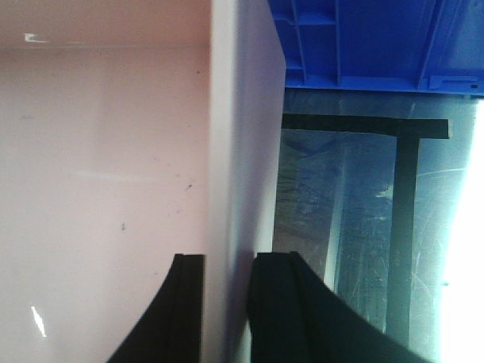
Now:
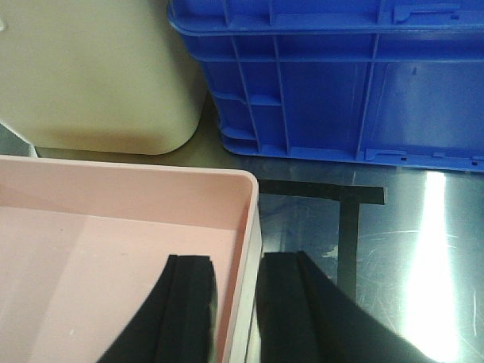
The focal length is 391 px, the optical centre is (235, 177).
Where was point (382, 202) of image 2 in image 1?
[446, 137]
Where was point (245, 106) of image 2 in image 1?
[292, 26]
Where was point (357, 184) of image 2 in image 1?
[417, 117]
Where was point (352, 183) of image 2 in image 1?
[411, 115]
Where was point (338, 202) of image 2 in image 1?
[395, 138]
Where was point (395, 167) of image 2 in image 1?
[463, 97]
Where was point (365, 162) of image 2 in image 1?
[428, 91]
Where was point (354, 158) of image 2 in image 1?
[415, 87]
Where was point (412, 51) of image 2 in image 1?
out of view
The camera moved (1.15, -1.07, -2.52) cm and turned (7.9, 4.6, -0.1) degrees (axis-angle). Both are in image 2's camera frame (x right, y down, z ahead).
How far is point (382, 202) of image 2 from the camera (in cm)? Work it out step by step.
Match in image 1: (446, 137)
Lens distortion: small
With the camera's turn undone = (446, 137) rotated by (-7.9, -4.6, 0.1) degrees = (406, 192)
Shift in x = 406 − 382 = 24 px
Pixels from centre = 406 − 235 = 171 px
Depth = (focal length × move right − pixels from centre × move ahead) ÷ shift = (391 × 1.15 − 171 × (-2.52)) ÷ 24 = (449.65 − (-430.92)) ÷ 24 = 880.57 ÷ 24 = 36.7 cm
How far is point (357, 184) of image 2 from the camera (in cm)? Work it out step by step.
Match in image 1: (417, 117)
Lens distortion: small
With the camera's turn undone = (417, 117) rotated by (-7.9, -4.6, 0.1) degrees = (378, 173)
Shift in x = 378 − 357 = 21 px
Pixels from centre = 378 − 235 = 143 px
Depth = (focal length × move right − pixels from centre × move ahead) ÷ shift = (391 × 1.15 − 143 × (-2.52)) ÷ 21 = (449.65 − (-360.36)) ÷ 21 = 810.01 ÷ 21 = 38.6 cm
